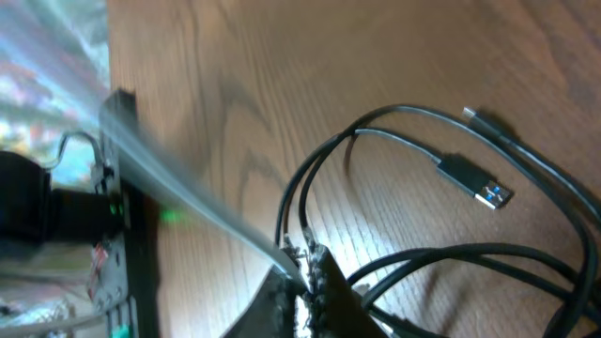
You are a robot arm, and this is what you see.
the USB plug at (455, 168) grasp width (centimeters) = 1.7
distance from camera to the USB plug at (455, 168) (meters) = 0.188
